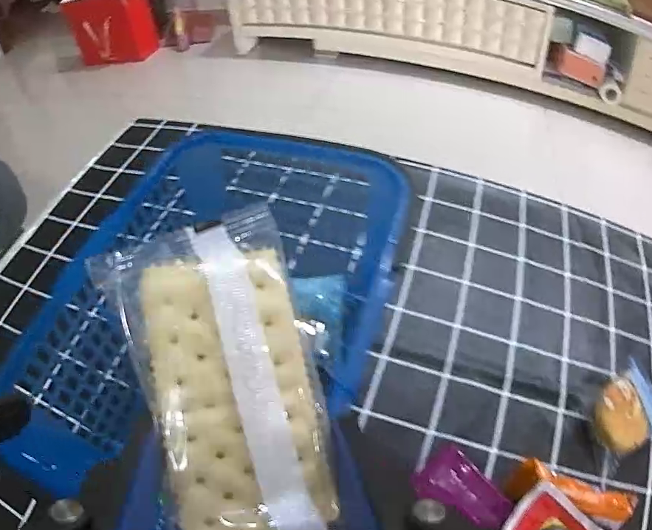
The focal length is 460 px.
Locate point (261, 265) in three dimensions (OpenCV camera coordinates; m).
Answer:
(-0.018, 0.000, 0.128)

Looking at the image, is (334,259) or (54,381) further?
(334,259)

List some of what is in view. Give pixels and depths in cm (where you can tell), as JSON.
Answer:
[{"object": "clear cracker pack", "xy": [238, 398]}, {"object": "round cookie packet", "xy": [625, 406], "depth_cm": 28.4}, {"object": "checked cloth", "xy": [577, 280], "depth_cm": 39.1}]

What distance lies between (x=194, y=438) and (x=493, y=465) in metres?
0.26

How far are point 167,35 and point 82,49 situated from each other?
0.40 metres

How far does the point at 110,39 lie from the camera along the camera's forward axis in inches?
64.37

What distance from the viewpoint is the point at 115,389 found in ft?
0.94

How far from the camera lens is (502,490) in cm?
27.5

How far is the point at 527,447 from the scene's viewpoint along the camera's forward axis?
29.4 cm

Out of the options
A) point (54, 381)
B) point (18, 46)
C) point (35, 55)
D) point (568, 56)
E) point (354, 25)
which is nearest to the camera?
point (54, 381)

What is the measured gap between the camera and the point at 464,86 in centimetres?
146.2

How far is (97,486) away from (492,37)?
1622 millimetres

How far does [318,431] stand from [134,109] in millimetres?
1624

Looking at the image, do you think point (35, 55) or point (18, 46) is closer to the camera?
point (35, 55)

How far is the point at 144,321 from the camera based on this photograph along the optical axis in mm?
116

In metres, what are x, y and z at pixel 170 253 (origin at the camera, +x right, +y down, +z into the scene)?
(-0.046, -0.004, 0.130)

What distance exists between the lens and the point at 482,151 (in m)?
1.23

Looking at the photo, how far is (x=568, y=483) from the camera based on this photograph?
24.9 cm
